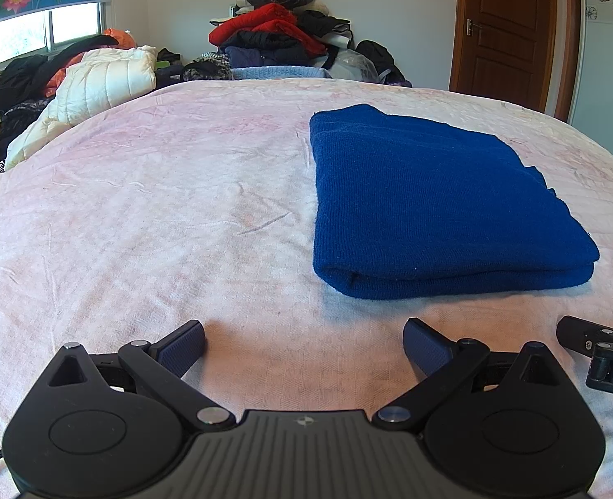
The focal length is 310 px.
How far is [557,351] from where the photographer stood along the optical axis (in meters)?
0.129

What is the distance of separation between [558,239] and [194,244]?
25.4 centimetres

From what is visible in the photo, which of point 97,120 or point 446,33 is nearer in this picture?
point 97,120

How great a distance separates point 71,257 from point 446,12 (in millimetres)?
2543

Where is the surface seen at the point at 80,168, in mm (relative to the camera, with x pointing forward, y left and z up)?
(295, 278, 100)

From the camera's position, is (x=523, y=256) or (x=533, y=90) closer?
(x=523, y=256)

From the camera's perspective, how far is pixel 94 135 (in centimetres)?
39.6

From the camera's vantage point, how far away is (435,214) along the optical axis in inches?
6.97

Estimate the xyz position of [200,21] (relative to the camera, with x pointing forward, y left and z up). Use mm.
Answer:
(1954, 890, 1912)

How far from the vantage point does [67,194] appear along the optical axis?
249mm

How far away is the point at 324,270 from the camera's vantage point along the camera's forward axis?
0.148m

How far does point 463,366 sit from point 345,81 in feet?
2.462

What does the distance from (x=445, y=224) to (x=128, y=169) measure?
1.020ft

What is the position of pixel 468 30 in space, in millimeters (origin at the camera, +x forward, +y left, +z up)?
(1618, -1211, 1626)

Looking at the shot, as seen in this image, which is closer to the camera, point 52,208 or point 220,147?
point 52,208

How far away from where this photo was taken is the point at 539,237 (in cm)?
16.4

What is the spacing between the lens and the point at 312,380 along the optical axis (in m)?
0.130

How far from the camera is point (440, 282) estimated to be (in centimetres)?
16.2

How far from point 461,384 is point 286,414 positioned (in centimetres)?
4.7

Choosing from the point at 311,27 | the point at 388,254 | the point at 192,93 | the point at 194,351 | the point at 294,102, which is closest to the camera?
the point at 194,351

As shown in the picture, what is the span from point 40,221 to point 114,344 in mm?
180

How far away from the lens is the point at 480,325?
149mm

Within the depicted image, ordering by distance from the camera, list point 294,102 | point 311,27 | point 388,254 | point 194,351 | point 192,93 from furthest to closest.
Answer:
1. point 311,27
2. point 192,93
3. point 294,102
4. point 388,254
5. point 194,351
